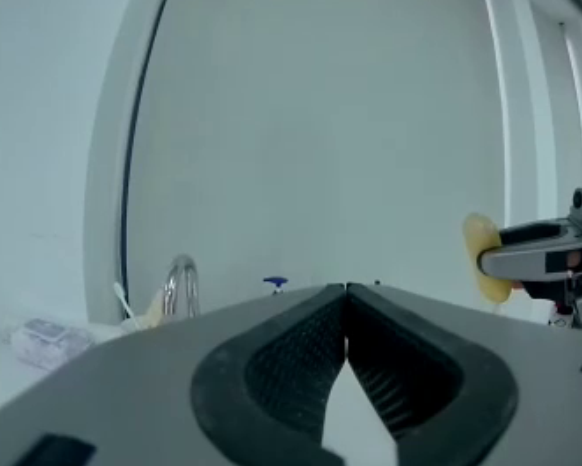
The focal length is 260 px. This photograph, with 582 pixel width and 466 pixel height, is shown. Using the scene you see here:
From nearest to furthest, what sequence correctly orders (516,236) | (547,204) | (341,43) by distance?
(516,236) < (341,43) < (547,204)

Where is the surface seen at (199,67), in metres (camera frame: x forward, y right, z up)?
(0.685, -0.295, 0.471)

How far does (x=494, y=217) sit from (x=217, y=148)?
3.855ft

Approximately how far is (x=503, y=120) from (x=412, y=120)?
0.592 metres

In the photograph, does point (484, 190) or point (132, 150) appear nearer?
point (132, 150)

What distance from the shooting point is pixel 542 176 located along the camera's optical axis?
0.841m

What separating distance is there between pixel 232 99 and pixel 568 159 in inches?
75.26

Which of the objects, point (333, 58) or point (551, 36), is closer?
point (333, 58)

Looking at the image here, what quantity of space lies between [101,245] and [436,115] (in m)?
1.175

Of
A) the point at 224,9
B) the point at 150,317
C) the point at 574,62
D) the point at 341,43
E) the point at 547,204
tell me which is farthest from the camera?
the point at 574,62

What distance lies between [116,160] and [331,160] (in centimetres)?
62.2

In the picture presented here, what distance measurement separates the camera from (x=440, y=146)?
88.0cm

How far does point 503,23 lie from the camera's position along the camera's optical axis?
78.4cm

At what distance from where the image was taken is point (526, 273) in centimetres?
18.7

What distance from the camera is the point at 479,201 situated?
0.963m

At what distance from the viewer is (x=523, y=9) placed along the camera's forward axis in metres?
0.708

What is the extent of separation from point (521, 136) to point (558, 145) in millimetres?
520

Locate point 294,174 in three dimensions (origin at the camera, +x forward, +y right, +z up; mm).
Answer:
(795, 8, 173)

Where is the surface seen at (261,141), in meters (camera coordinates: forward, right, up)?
(0.759, -0.094, 0.265)

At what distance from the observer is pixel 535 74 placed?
76.9cm

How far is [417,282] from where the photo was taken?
37.33 inches

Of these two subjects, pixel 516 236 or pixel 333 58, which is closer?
pixel 516 236

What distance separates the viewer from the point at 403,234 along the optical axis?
2.960 ft
